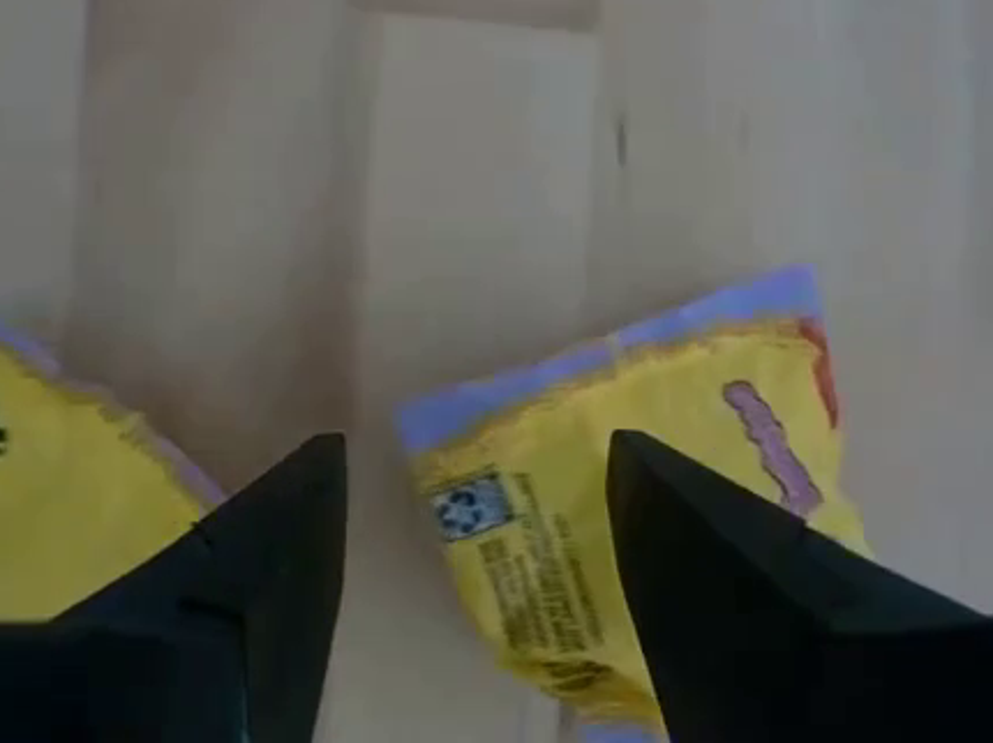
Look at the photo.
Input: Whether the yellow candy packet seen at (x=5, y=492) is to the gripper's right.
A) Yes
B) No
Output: B
